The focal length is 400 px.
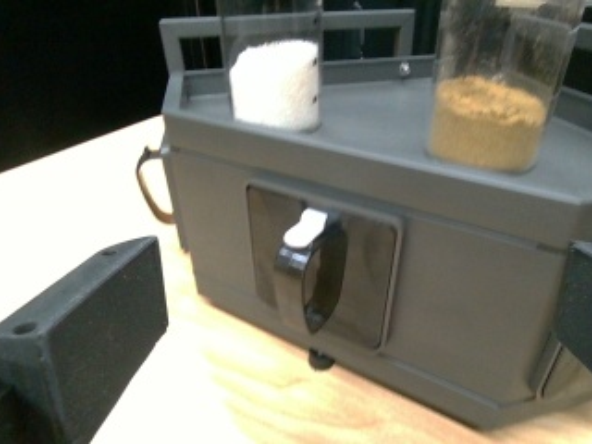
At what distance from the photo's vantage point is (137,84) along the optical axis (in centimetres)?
114.2

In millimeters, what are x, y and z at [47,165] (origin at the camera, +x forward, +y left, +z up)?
(439, 261, 59)

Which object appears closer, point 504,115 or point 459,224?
point 459,224

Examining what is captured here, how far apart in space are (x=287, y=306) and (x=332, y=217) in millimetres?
38

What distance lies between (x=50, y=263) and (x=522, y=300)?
288mm

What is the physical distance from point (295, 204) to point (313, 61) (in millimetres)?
76

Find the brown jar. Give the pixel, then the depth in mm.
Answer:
[489, 102], 149 mm

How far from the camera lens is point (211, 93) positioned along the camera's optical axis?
0.844 ft

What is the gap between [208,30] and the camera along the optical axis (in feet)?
0.836

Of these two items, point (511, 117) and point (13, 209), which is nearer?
point (511, 117)

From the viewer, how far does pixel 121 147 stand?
1.494 ft

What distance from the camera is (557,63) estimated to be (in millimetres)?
142

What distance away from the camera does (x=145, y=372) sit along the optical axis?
7.82 inches

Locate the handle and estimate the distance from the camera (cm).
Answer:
(309, 269), 14.5 cm

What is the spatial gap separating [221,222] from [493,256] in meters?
0.118

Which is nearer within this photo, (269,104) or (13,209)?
(269,104)

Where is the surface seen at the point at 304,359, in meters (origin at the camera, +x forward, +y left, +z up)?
(0.196, -0.004, -0.067)

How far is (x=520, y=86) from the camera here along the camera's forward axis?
144mm

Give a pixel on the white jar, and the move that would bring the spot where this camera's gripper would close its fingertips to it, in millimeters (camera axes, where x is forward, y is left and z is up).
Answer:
[272, 78], offset (73, 26, 72)

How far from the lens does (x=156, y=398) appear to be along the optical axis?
0.186 m
